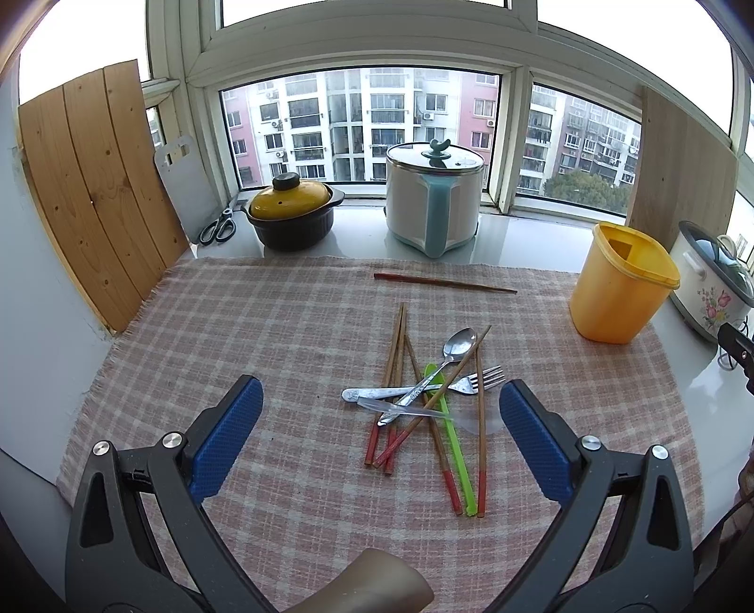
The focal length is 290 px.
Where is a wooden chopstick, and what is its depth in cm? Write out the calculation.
Location: (378, 275)
Edges: (373, 275), (516, 290)
Span in the image = √((516 - 373)² + (290 - 275)²) = 144 px
Physical span ≈ 22.1 cm
Distance = focal length · physical span / span in the image = 290 · 22.1 / 144 = 44.5 cm
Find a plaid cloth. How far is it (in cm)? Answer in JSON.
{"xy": [299, 505], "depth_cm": 21.5}
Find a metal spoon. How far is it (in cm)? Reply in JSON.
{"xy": [459, 343], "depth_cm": 33.9}
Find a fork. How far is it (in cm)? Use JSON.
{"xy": [467, 386], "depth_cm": 30.4}
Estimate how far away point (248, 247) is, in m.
0.527
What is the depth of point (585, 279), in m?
0.330
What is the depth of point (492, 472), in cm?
23.2
